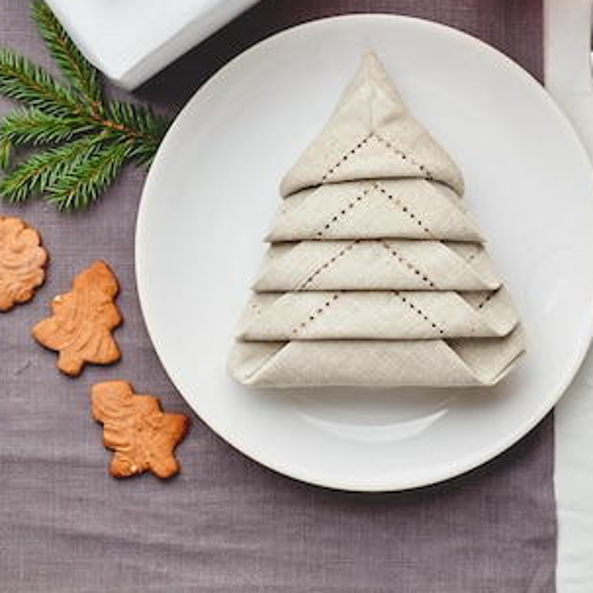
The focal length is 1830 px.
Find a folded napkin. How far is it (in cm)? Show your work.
Pixel: (374, 261)
Opposite edges: (366, 53), (378, 386)
Size in pixels = √((378 - 366)² + (386 - 53)²) = 333 px
Actual size ≈ 14.4 cm
Depth = focal length · actual size / size in pixels = 1830 · 14.4 / 333 = 79.1 cm
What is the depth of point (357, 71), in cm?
82.3
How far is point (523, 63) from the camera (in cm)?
85.3
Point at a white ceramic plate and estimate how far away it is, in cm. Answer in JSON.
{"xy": [243, 202], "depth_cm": 83.1}
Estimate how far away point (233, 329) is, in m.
0.824
